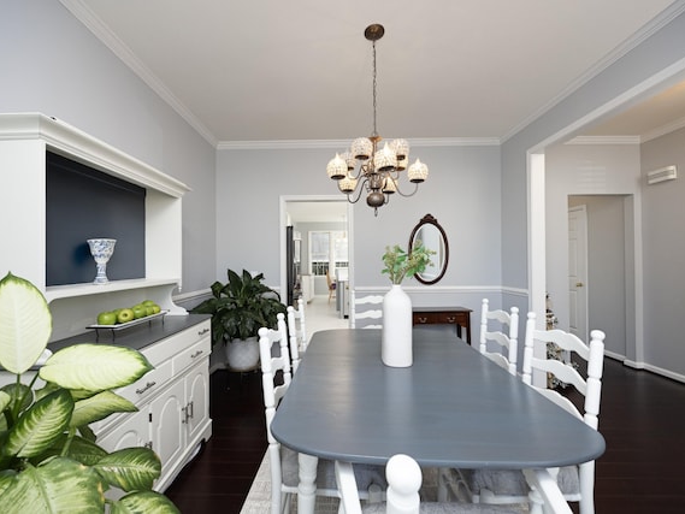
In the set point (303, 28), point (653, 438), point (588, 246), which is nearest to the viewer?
point (303, 28)

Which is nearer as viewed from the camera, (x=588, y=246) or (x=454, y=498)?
(x=454, y=498)

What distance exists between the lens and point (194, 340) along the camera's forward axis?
2.24 metres

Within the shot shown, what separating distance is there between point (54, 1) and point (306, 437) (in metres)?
2.49

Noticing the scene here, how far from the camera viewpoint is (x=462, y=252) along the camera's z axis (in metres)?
4.32

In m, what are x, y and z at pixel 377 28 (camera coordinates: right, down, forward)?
(0.22, -1.45, 2.16)

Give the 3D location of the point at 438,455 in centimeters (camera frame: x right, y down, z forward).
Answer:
(26, 54, 94)

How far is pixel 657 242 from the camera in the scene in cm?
406

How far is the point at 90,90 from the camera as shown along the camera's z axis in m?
1.99

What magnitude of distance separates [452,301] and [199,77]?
3.60 m

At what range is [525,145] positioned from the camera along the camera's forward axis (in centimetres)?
379

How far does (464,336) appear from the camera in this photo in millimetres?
4212

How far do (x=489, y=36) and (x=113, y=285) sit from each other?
2.79 meters

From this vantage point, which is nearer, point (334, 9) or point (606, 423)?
point (334, 9)

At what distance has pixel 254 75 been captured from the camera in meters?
2.67

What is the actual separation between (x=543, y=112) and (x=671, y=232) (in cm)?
203

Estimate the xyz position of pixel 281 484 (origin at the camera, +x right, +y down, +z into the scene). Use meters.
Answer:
(-0.25, 0.90, 1.34)

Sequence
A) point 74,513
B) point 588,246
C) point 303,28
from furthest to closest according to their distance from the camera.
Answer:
1. point 588,246
2. point 303,28
3. point 74,513

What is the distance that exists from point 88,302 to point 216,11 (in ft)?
6.17

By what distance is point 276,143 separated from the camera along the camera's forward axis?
4.15 m

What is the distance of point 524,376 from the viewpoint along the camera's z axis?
6.14ft

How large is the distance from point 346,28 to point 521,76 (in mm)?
1606

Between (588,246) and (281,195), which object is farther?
(588,246)
